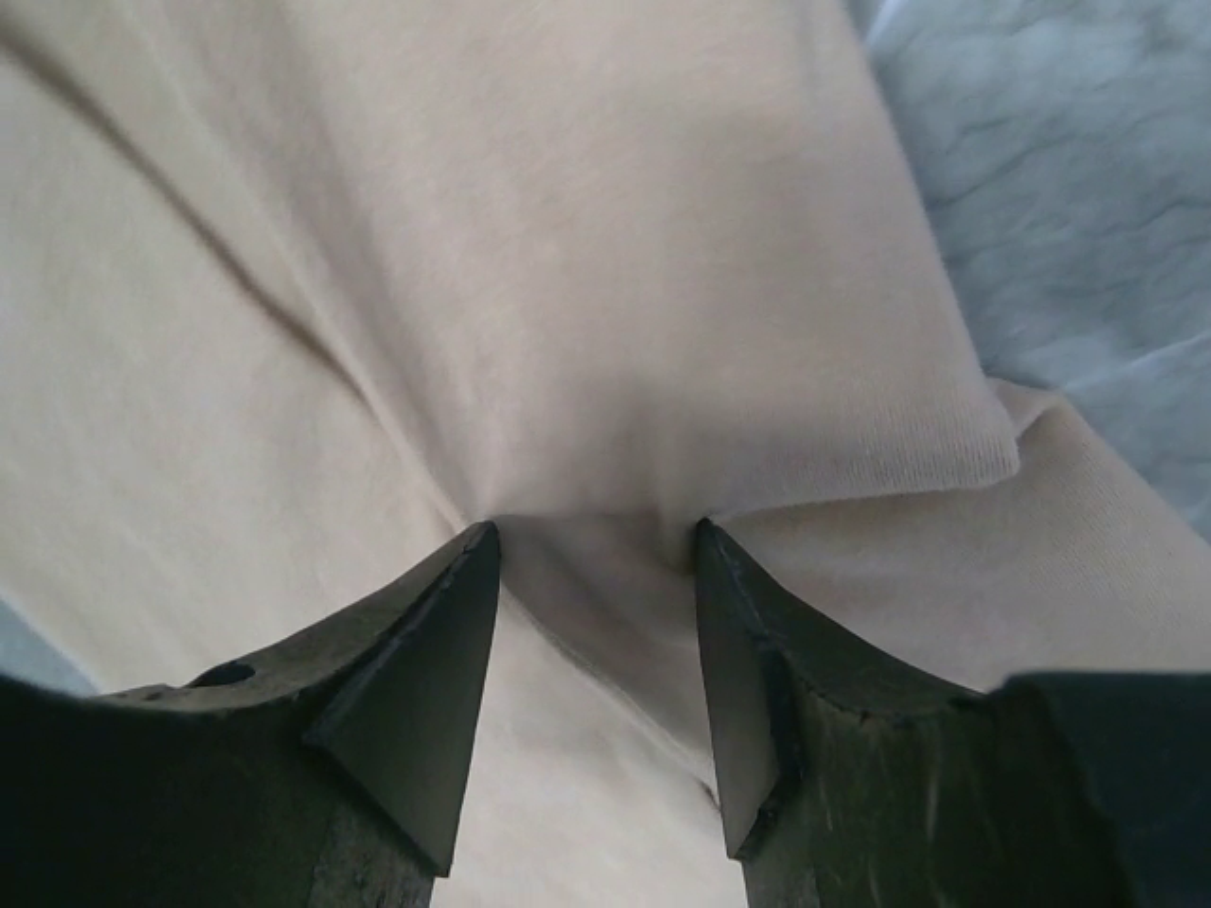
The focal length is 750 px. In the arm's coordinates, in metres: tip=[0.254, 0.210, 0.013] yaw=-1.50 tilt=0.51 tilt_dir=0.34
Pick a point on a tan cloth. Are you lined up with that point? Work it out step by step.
Tan cloth: at (371, 275)
Where the gripper would land: (601, 525)
Gap right in the picture ≈ -0.047 m
Gap up in the picture ≈ 0.049 m
Picture right, in the arm's axes = (cos(yaw), sin(yaw)) = (cos(-1.50), sin(-1.50)) = (0.071, -0.997)
Picture up, in the arm's axes = (-sin(yaw), cos(yaw)) = (0.997, 0.071)
Move = gap right × picture right + gap up × picture up = -0.047 × (0.071, -0.997) + 0.049 × (0.997, 0.071) = (0.046, 0.050) m
Target = tip + move = (0.254, 0.210) + (0.046, 0.050) = (0.300, 0.260) m
Distance to move = √(0.046² + 0.050²) = 0.068 m
Lined up (within 0.02 m)? 0.068 ≥ 0.02, so no
